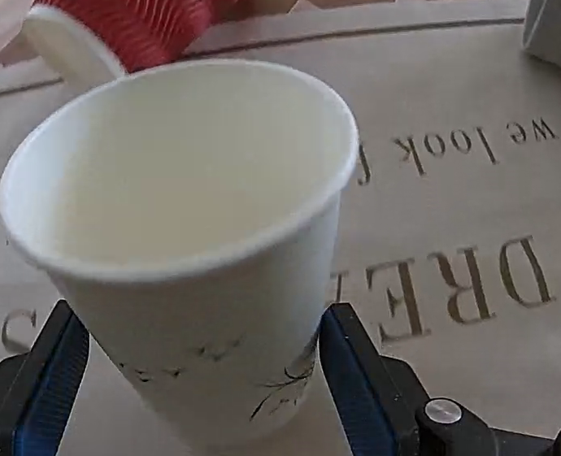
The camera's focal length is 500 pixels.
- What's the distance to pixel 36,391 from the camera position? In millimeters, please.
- 78mm
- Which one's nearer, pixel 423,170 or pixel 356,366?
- Pixel 356,366
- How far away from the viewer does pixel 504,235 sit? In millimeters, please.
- 187mm
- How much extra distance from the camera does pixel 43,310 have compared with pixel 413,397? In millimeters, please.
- 92mm
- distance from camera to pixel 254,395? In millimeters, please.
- 110mm
